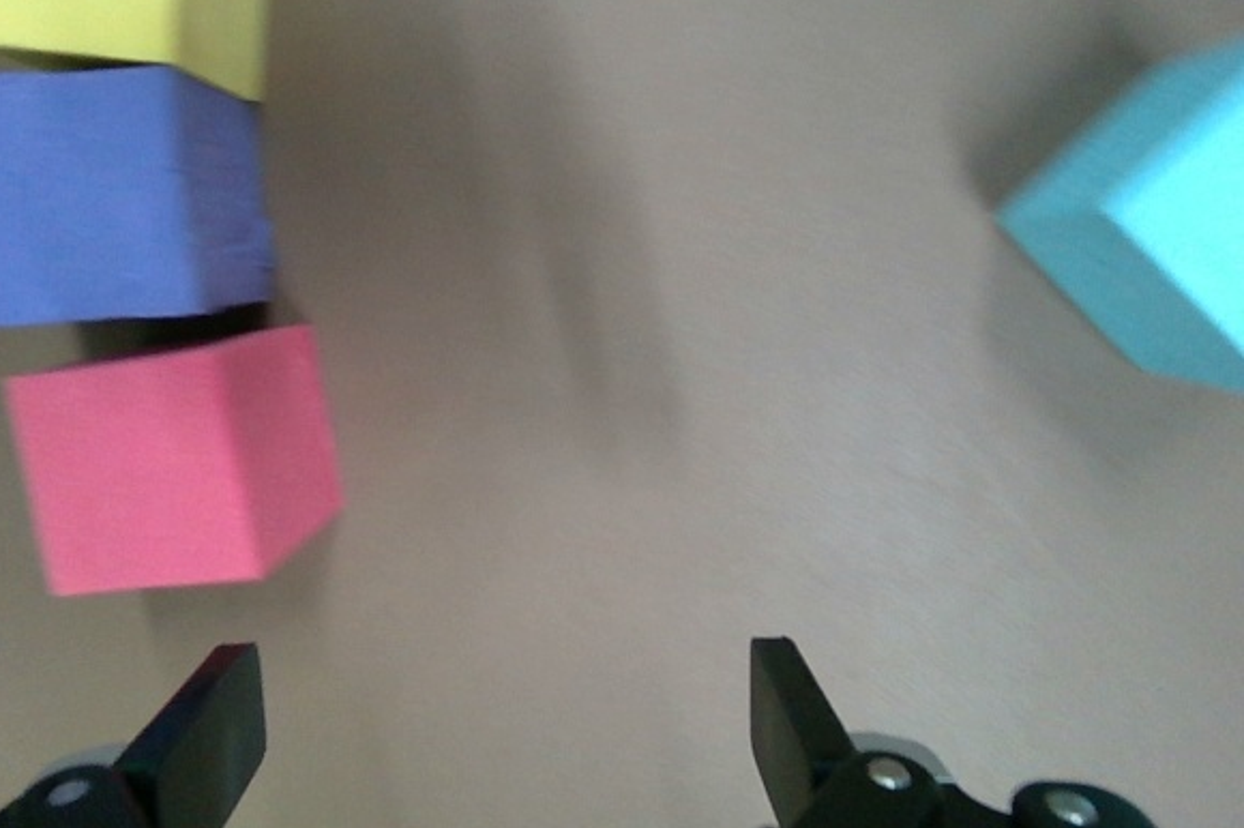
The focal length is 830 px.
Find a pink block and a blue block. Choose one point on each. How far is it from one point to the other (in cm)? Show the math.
Pink block: pixel (179, 466), depth ≈ 20.1 cm
Blue block: pixel (101, 187), depth ≈ 20.1 cm
Offset in the image plane ≈ 7.1 cm
Depth offset = 20.1 − 20.1 = 0.0 cm
Total distance = √(offset in the image plane² + depth offset²) = √(7.1² + 0.0²) = 7.1 cm
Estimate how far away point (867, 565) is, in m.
0.253
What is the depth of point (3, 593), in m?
0.284
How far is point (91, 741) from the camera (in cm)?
28.6
